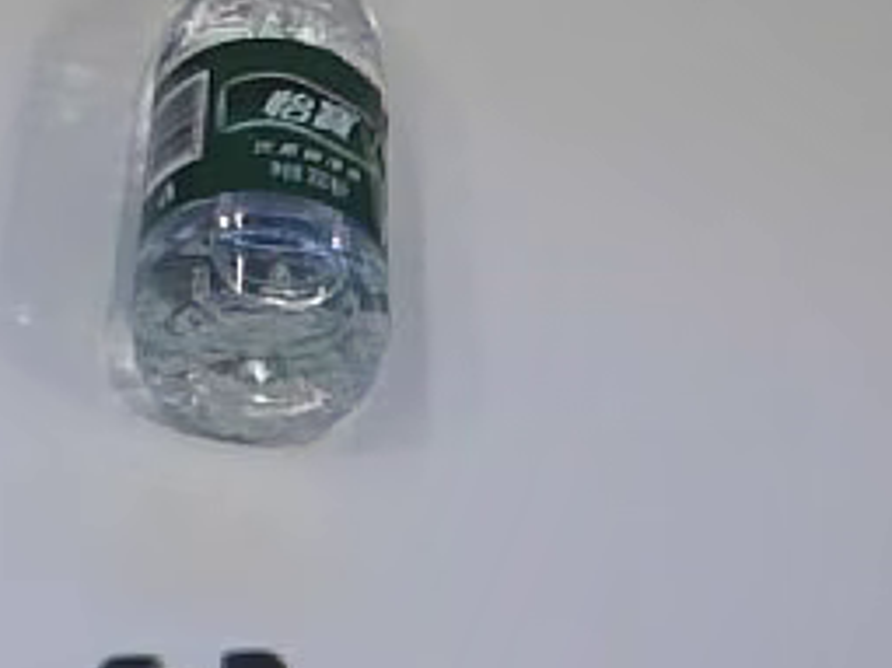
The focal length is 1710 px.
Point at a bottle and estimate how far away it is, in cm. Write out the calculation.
Position in the image: (257, 299)
Opposite edges: (148, 152), (383, 152)
Span in pixels = 383 - 148 = 235 px
Physical span ≈ 5.6 cm
Distance from the camera = focal length · physical span / span in pixels = 1710 · 5.6 / 235 = 40.7 cm
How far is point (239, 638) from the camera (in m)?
0.383
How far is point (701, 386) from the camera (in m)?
0.452
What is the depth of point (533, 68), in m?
0.520
